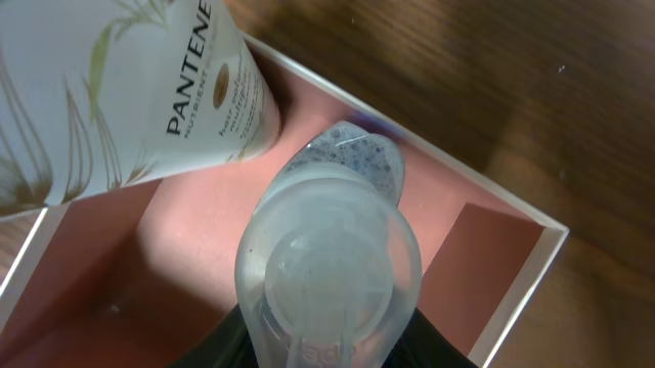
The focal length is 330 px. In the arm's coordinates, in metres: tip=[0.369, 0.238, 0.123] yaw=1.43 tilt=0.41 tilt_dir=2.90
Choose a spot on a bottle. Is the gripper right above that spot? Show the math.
Bottle: at (137, 103)
Going straight down, the gripper lands at: (323, 304)
Error right in the image ≈ -0.037 m
Error up in the image ≈ 0.050 m
Image right, in the arm's axes = (cos(yaw), sin(yaw)) = (cos(1.43), sin(1.43)) = (0.140, 0.990)
Image up, in the arm's axes = (-sin(yaw), cos(yaw)) = (-0.990, 0.140)
Move = error right * image right + error up * image up = -0.037 * (0.140, 0.990) + 0.050 * (-0.990, 0.140) = (-0.055, -0.030) m
New position = tip + move = (0.369, 0.238) + (-0.055, -0.030) = (0.314, 0.208) m
Length of the move = sqrt((-0.055)^2 + (-0.030)^2) = 0.063 m
Lined up (within 0.02 m)? 0.063 >= 0.02, so no
